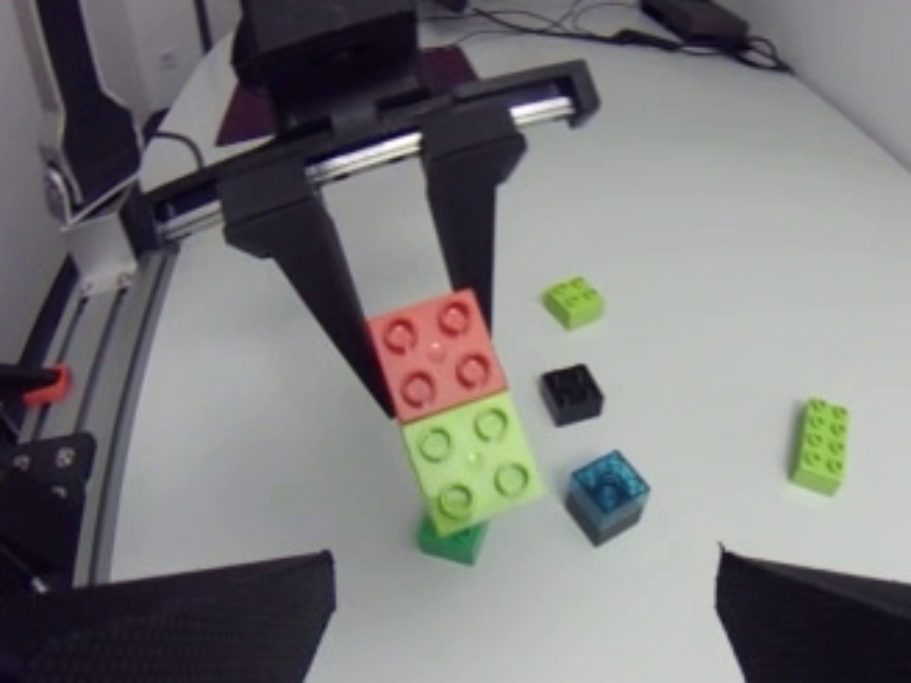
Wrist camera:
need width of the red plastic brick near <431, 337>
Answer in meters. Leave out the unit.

0.030

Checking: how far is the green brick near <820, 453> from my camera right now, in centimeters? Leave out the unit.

37.4

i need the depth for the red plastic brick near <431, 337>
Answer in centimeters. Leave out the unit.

17.2

